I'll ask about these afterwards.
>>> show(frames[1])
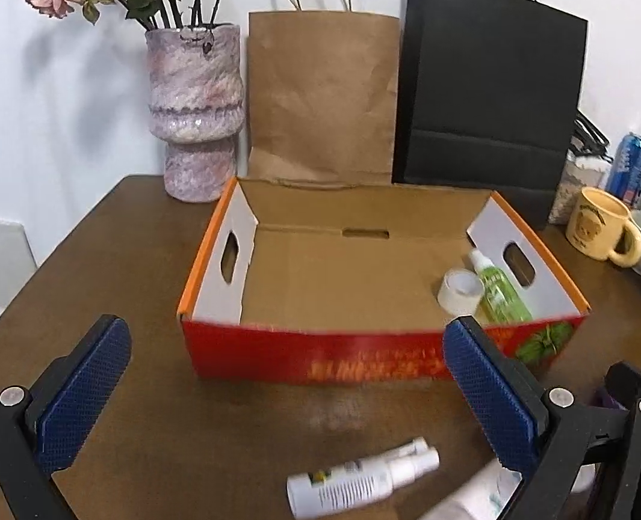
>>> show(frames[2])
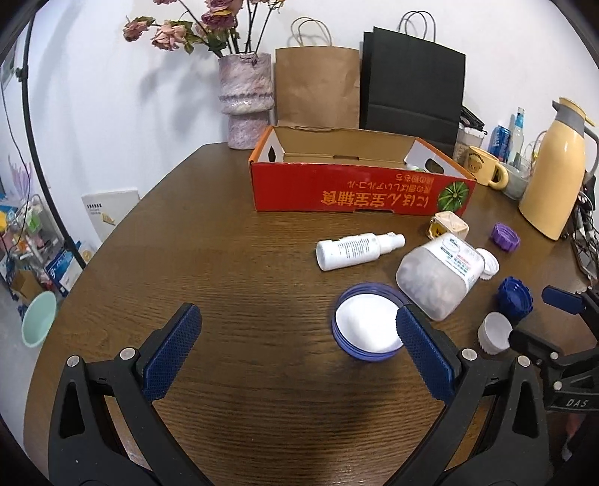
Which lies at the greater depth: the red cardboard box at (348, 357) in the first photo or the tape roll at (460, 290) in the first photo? Comparing how far the red cardboard box at (348, 357) in the first photo and the tape roll at (460, 290) in the first photo are from the camera, the farther is the tape roll.
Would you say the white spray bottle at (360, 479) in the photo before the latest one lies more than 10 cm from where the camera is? yes
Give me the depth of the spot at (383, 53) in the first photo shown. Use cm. The spot at (383, 53) in the first photo shown appears at a camera distance of 41.8 cm.
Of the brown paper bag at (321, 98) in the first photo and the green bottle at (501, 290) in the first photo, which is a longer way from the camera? Looking at the brown paper bag at (321, 98) in the first photo and the green bottle at (501, 290) in the first photo, the one further back is the brown paper bag.
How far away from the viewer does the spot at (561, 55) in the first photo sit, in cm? The camera sees the spot at (561, 55) in the first photo at a depth of 35.8 cm.
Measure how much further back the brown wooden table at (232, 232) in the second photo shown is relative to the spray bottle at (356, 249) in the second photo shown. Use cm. Along the optical axis, the brown wooden table at (232, 232) in the second photo shown is offset behind the spray bottle at (356, 249) in the second photo shown by 5.9 cm.
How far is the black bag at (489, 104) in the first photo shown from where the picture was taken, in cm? The image puts the black bag at (489, 104) in the first photo shown at a depth of 40.7 cm.
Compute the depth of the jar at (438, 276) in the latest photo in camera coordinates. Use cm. The jar at (438, 276) in the latest photo appears at a camera distance of 16.2 cm.
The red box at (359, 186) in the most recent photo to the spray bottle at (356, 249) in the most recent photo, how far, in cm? The spray bottle at (356, 249) in the most recent photo lies at a distance from the red box at (359, 186) in the most recent photo of about 10.0 cm.
